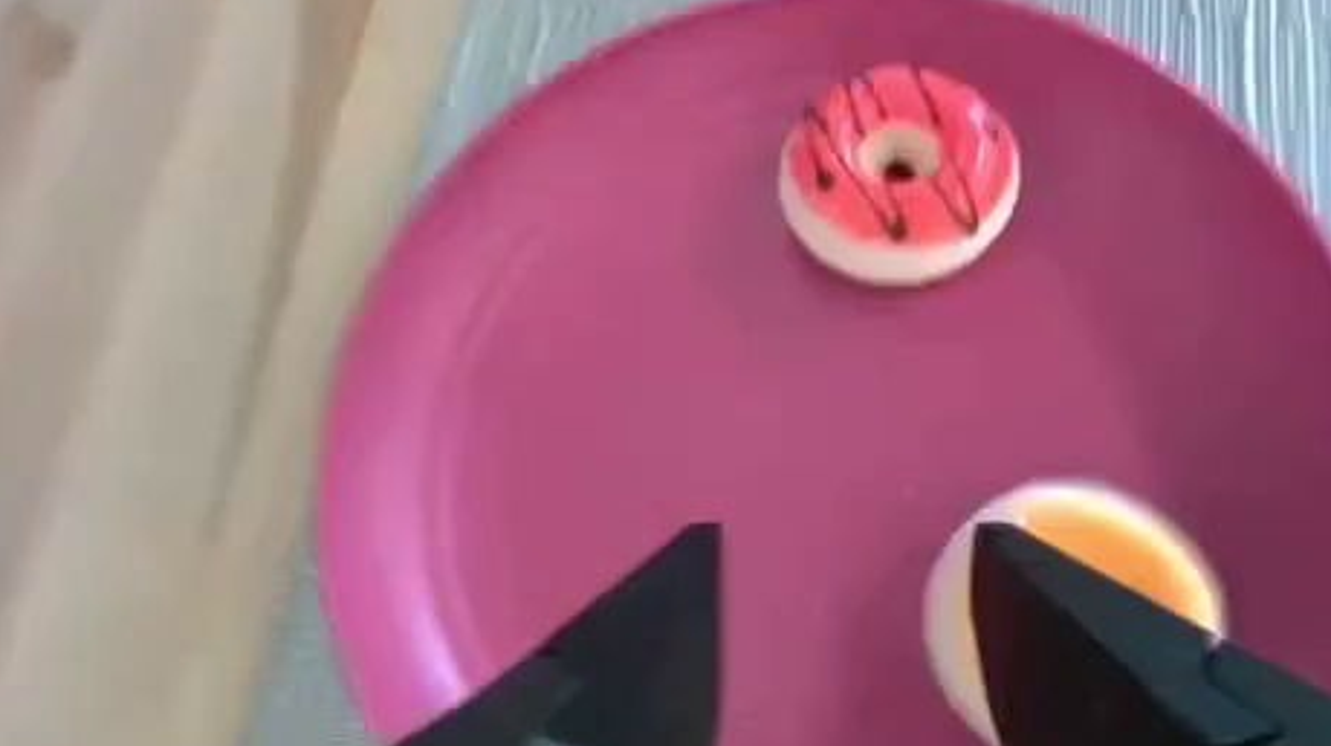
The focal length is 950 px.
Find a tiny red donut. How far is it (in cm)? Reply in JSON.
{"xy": [901, 154], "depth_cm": 19.9}
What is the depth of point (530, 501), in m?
0.197
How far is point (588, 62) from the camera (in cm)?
20.6
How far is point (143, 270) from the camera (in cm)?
23.5
